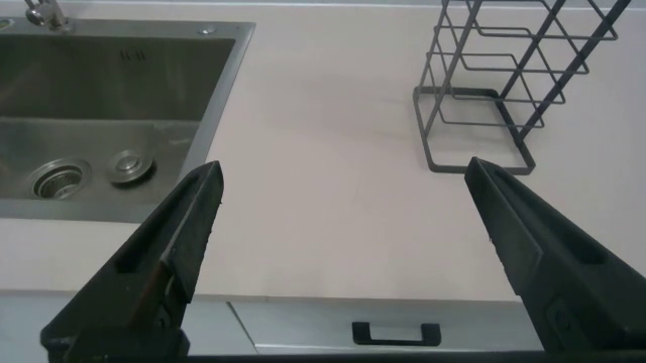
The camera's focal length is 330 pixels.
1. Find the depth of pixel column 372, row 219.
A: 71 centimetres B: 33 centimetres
B
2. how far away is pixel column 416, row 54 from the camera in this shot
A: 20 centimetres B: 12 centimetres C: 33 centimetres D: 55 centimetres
D
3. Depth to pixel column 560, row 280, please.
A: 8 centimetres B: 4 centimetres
A
